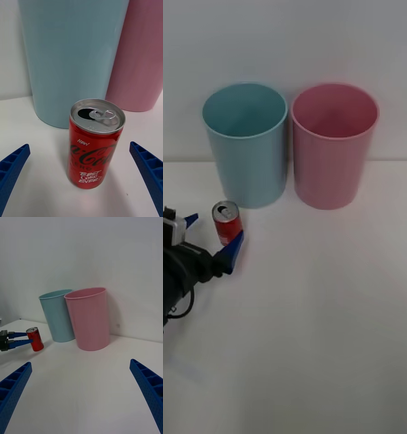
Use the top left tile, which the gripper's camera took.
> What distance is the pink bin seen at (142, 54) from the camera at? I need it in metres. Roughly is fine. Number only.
0.24
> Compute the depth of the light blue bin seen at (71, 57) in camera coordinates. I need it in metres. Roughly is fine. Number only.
0.18
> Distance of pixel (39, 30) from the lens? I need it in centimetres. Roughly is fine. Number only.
16
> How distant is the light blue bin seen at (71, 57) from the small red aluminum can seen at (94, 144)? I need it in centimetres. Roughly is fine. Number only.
12
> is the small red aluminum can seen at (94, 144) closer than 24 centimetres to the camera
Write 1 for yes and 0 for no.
1
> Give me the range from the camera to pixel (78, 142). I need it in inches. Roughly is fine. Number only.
5
